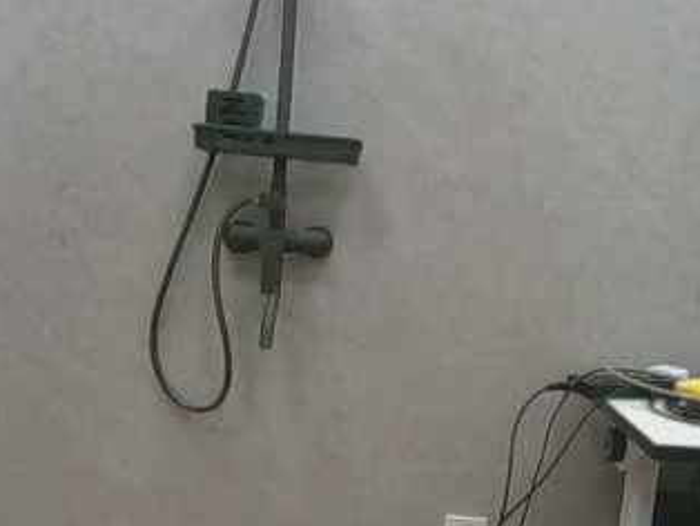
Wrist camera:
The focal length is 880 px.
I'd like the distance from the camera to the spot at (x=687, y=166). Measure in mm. 1639 millimetres
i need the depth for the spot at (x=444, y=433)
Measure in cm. 168.3 centimetres
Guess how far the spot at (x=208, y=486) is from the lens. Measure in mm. 1699 millimetres
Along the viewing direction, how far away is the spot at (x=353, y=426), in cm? 168.7 centimetres
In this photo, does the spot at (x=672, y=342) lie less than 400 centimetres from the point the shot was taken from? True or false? True
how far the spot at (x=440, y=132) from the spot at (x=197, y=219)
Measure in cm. 47.0 centimetres
